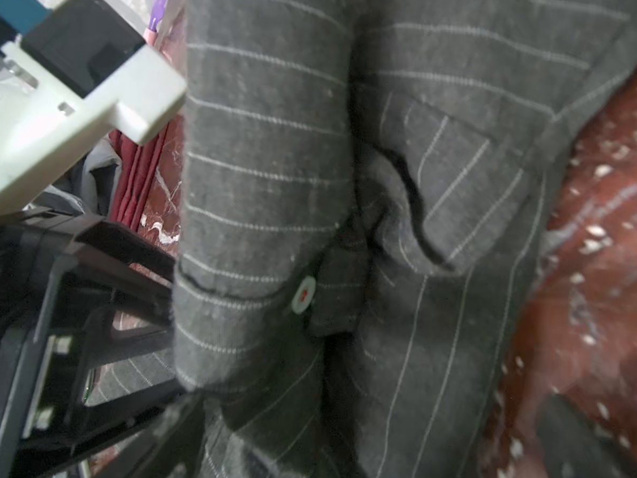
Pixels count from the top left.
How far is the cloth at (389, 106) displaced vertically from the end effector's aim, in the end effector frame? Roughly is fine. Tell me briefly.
Around 6 centimeters up, I think.
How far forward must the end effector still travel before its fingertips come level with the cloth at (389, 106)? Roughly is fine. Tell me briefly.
5 centimeters more.
